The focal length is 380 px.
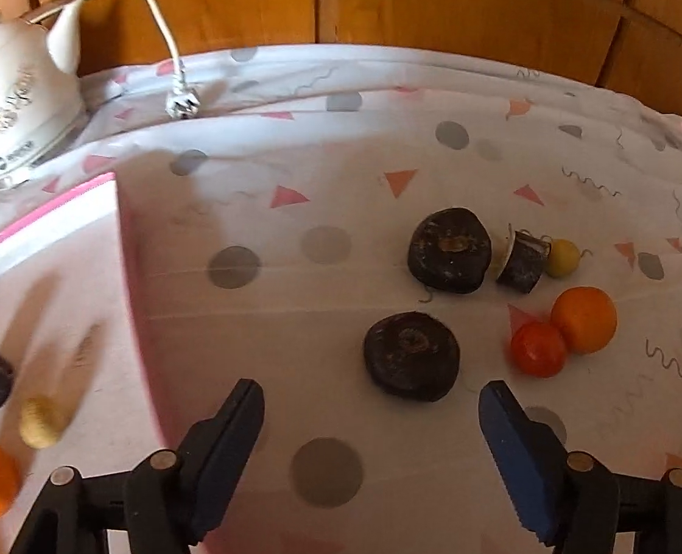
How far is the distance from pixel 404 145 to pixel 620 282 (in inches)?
7.80

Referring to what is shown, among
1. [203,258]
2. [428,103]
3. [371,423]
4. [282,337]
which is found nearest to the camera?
[371,423]

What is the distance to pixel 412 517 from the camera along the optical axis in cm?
13.0

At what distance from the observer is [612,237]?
0.786 feet

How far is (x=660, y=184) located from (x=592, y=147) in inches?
3.22

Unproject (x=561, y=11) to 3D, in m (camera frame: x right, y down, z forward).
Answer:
(0.261, -0.331, 0.312)

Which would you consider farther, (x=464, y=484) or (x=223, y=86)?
(x=223, y=86)

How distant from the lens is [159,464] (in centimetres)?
7.0

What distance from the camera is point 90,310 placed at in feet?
0.604

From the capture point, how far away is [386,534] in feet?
0.411

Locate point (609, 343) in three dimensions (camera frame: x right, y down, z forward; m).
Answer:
(0.163, 0.040, 0.182)

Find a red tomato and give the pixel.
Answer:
[537, 349]

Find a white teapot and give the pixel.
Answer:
(17, 103)

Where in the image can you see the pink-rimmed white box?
(129, 250)

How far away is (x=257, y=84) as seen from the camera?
0.348 meters

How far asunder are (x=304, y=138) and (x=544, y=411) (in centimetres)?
25.1

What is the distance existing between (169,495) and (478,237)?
187 mm

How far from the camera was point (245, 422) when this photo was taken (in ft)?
0.305

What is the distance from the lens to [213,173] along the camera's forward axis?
0.256 metres

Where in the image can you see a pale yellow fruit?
[41, 422]

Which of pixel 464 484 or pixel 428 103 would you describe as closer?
pixel 464 484

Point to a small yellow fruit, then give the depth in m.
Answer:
[562,259], 0.202 m

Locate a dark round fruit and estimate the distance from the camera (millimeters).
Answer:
(411, 364), 154 millimeters
